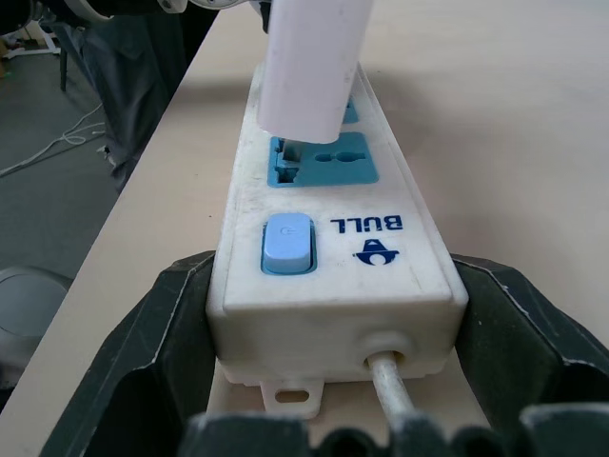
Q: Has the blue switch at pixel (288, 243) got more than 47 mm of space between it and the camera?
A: Yes.
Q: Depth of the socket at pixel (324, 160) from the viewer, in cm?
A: Roughly 11.7 cm.
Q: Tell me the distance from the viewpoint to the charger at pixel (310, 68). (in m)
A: Roughly 0.083 m.
